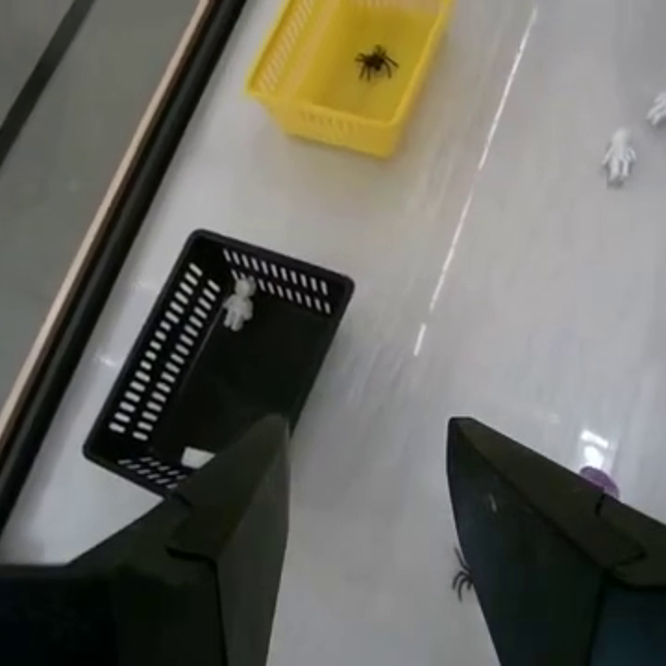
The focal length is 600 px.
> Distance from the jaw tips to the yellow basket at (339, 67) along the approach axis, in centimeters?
Looks like 40.9 cm.
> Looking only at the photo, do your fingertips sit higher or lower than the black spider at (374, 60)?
In the photo, the fingertips appear lower than the black spider at (374, 60).
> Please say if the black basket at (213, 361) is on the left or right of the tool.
Easy: left.
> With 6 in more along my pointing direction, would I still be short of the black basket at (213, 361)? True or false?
true
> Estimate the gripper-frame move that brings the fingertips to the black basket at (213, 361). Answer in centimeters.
Go 8.0 cm left, 9.7 cm down and 27.9 cm forward.
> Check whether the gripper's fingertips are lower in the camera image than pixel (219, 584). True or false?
False.
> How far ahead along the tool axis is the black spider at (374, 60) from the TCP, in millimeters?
Approx. 405 mm.
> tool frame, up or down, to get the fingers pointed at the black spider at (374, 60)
Go up.
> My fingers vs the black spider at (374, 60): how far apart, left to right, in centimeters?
Just about 3.3 cm right.
